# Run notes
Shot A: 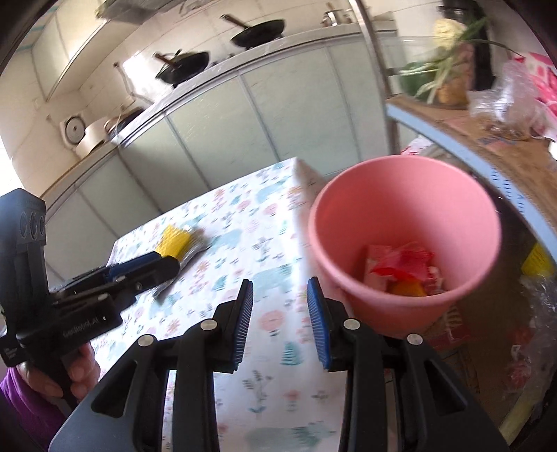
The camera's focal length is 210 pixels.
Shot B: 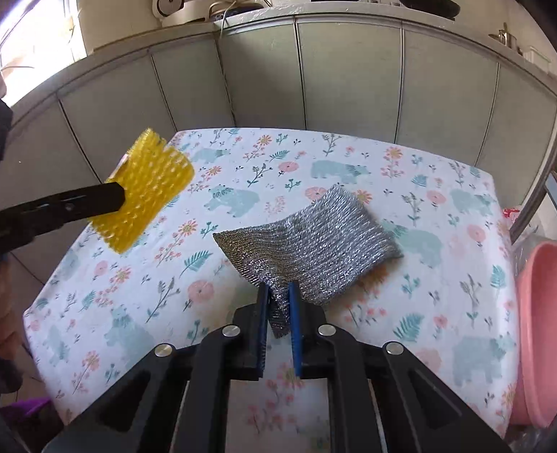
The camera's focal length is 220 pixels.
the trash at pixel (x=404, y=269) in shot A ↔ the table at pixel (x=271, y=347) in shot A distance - 24.6 cm
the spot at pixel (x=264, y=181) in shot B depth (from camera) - 23.6 cm
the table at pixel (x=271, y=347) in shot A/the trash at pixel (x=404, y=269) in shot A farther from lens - The trash
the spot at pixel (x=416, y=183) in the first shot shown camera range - 26.4 cm
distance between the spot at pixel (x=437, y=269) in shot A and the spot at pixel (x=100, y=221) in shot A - 115.0 cm
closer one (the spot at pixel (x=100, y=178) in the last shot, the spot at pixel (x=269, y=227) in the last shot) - The spot at pixel (x=269, y=227) in the last shot
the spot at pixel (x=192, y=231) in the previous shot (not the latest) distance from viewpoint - 34.0 cm
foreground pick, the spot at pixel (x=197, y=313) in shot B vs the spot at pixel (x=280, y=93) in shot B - The spot at pixel (x=197, y=313) in shot B
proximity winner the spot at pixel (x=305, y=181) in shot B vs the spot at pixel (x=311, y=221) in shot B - The spot at pixel (x=311, y=221) in shot B
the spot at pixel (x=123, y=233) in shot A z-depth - 83.4 cm
